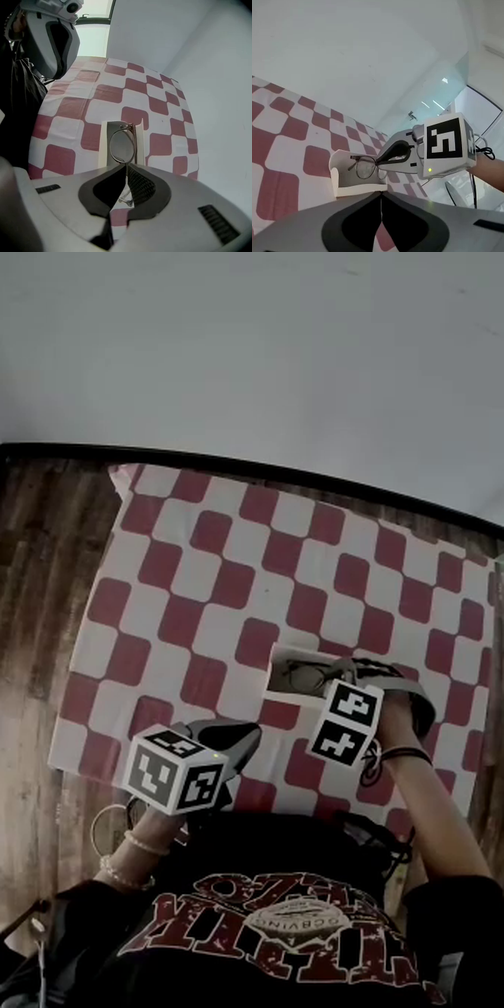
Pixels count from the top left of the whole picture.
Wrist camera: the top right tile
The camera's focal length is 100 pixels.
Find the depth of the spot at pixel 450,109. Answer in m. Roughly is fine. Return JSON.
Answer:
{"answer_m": 3.0}
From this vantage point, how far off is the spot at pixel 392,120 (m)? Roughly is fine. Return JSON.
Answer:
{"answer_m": 1.6}
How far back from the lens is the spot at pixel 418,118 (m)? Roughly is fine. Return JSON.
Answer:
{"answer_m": 1.8}
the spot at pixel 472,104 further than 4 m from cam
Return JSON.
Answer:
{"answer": false}
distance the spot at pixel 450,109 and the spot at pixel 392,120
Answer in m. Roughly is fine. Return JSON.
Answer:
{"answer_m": 2.6}
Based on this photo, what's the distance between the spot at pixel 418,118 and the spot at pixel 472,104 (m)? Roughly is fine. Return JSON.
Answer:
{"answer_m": 1.6}
